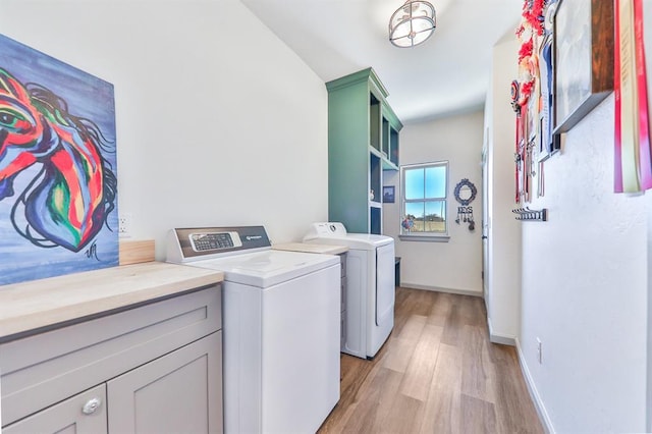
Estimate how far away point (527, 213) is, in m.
1.430
